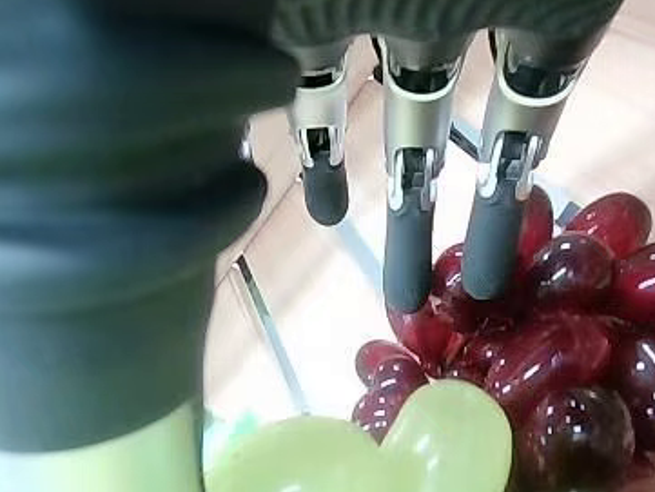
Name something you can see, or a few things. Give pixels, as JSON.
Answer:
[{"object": "red grapes", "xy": [615, 336]}]

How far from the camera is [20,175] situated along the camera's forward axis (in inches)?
2.00

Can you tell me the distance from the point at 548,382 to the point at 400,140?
0.230ft

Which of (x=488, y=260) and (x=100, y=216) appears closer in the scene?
(x=100, y=216)

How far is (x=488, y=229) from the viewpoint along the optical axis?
14.7 cm

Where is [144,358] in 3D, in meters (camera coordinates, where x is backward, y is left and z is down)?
(-0.062, 0.020, 0.012)

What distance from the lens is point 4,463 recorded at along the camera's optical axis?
62 millimetres

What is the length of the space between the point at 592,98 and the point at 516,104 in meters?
0.145

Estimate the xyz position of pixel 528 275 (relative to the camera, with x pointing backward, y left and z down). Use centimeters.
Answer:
(-15.7, -5.5, 0.8)

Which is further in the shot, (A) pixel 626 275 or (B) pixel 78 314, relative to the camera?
(A) pixel 626 275

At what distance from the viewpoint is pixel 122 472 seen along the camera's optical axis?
6.4 cm

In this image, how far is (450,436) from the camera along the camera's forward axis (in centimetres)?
10.5

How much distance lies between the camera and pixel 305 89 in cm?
15.1

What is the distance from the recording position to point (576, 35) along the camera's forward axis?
10.3cm

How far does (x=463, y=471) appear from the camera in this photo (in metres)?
0.101

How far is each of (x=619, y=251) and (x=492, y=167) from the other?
0.052 meters
